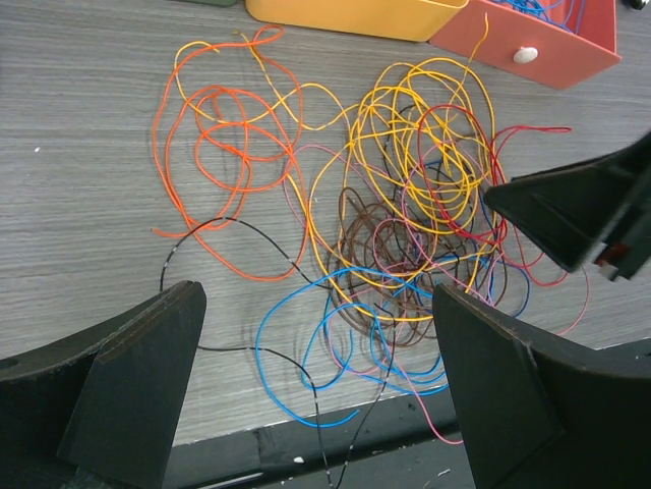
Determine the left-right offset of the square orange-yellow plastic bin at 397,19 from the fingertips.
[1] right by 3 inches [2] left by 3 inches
[1]
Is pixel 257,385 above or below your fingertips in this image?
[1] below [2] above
[1]
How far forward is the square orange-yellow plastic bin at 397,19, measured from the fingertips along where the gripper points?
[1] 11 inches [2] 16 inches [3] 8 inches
[1]
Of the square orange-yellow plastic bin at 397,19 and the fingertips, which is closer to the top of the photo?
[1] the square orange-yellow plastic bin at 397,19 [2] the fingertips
[1]
